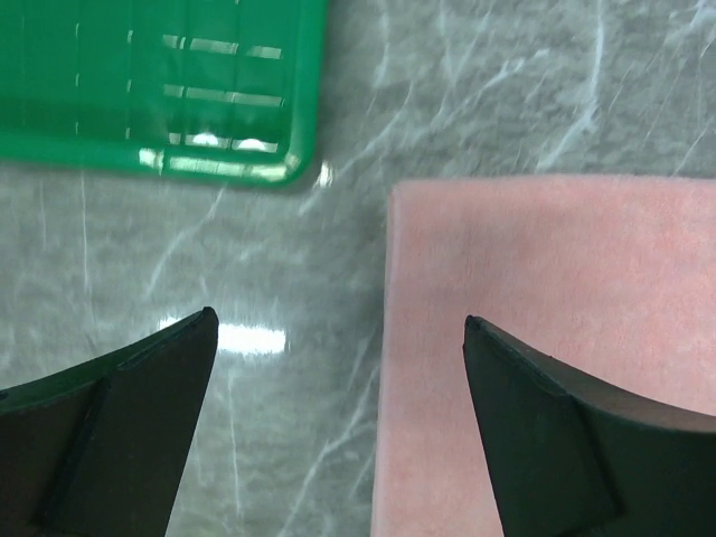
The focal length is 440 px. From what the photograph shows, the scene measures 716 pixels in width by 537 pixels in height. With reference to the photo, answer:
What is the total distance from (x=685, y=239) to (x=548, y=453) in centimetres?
25.4

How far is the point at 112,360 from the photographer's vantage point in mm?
99

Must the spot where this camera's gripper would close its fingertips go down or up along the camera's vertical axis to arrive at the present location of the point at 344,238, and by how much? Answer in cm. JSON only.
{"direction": "up", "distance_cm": 3.7}

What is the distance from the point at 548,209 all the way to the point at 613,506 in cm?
22.3

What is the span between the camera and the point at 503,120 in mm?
251

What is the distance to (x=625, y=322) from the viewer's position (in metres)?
0.271

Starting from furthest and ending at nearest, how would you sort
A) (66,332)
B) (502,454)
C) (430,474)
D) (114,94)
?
(430,474) > (66,332) > (114,94) > (502,454)

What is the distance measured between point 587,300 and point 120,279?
28.2 cm

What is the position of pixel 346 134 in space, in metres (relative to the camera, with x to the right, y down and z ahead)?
(-0.006, -0.077, 0.248)

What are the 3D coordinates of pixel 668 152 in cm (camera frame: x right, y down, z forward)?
(18.7, -7.1, 25.9)

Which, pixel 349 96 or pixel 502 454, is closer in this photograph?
pixel 502 454

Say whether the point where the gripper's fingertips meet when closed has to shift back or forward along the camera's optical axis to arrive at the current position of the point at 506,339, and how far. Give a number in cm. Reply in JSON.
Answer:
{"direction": "back", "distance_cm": 3.1}

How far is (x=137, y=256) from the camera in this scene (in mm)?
252

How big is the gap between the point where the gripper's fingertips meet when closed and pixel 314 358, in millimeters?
125

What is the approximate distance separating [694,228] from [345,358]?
0.229 metres

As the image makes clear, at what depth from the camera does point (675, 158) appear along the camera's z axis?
260 mm

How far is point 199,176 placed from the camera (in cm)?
18.8

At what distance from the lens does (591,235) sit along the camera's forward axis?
0.866 feet

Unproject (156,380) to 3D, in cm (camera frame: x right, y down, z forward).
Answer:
(-4.8, 2.6, 10.5)

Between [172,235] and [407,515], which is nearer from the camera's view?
[172,235]

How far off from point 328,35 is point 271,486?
27.3cm

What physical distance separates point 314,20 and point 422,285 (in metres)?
0.151

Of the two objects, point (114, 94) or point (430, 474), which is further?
point (430, 474)

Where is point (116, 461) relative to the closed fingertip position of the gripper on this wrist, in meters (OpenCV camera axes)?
(-0.043, 0.021, -0.060)

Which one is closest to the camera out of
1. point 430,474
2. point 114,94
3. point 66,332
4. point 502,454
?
point 502,454

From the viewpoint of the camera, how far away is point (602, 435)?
0.065 meters

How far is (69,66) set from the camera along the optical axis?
23.2 centimetres
